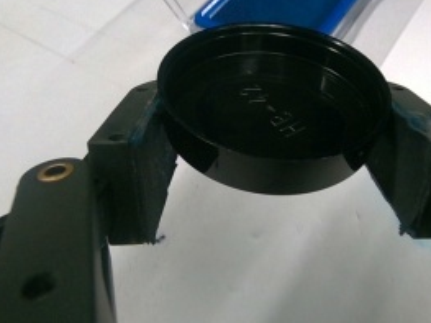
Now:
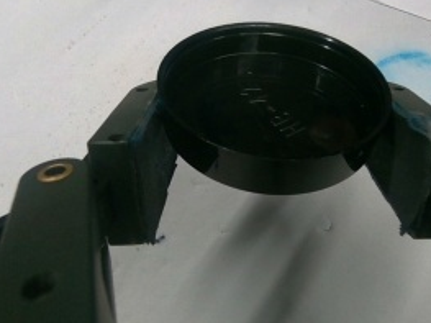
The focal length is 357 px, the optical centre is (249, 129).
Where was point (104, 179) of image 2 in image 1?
on the gripper
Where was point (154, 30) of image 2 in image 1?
hidden
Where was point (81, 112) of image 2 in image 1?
hidden
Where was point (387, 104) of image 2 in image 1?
on the gripper
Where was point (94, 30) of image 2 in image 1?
hidden
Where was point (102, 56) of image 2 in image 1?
hidden
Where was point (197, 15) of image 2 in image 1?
hidden
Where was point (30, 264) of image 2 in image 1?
on the gripper
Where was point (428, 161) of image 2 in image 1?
on the gripper
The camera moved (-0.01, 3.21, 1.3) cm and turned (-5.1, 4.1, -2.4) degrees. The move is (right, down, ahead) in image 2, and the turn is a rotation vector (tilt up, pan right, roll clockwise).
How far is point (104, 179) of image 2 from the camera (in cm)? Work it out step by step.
In image 1: it moves with the camera, so can't triangulate
Depth: about 6.6 cm
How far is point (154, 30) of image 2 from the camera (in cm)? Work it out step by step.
In image 1: hidden, so can't triangulate
Depth: about 17.9 cm
